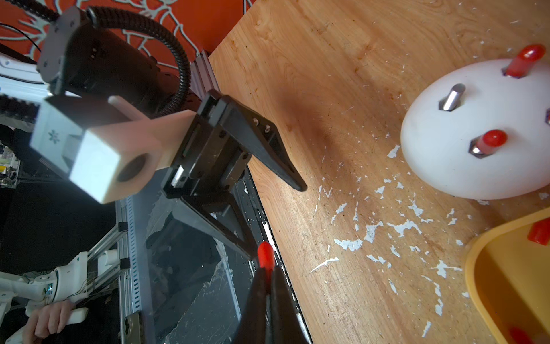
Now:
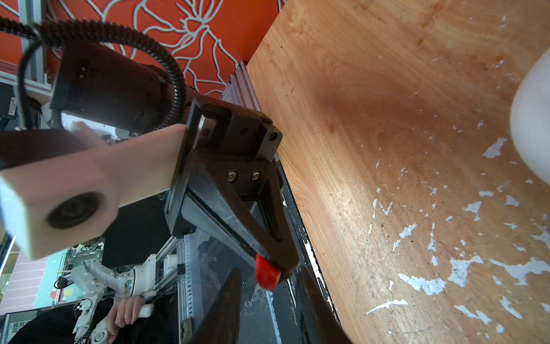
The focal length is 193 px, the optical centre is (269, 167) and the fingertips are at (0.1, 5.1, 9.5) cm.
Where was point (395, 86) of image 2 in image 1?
[338, 100]
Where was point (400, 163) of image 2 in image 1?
[339, 159]
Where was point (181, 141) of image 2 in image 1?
[189, 126]
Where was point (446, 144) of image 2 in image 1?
[368, 147]
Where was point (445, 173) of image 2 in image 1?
[366, 167]
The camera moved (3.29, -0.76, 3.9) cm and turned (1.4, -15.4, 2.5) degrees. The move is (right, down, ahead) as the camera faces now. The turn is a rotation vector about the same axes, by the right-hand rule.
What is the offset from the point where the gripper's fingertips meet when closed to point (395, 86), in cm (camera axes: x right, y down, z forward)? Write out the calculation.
In image 1: (338, 100)
Lens distortion: small
Corrected for the turn = (338, 100) rotated by (-1.4, 15.4, -2.5) degrees = (400, 91)
Disparity in x = 400 - 395 = 5 px, too small to triangulate
Depth by eye ≈ 24.9 cm
Right of the camera ≈ 16.4 cm
Down from the camera ≈ -9.8 cm
Offset = (right, down, depth) - fingertips = (16.4, -9.8, 24.9) - (0.1, 5.1, 9.5) = (16.3, -14.9, 15.4) cm
If I closed now, would that point be between the fingertips? no
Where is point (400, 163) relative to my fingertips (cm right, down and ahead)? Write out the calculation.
In image 1: (339, 159)
Lens distortion: small
Corrected for the turn = (339, 159) rotated by (-1.4, 15.4, -2.5) degrees = (405, 158)
Disparity in x = 405 - 400 = 5 px, too small to triangulate
Depth by eye ≈ 23.1 cm
Right of the camera = (x - centre x) · depth / focal length = (400 - 269) · 23.1 / 193 = 15.7 cm
Down from the camera = (y - centre y) · depth / focal length = (163 - 167) · 23.1 / 193 = -0.5 cm
Offset = (right, down, depth) - fingertips = (15.7, -0.5, 23.1) - (0.1, 5.1, 9.5) = (15.6, -5.6, 13.6) cm
If I closed now, would that point be between the fingertips? no
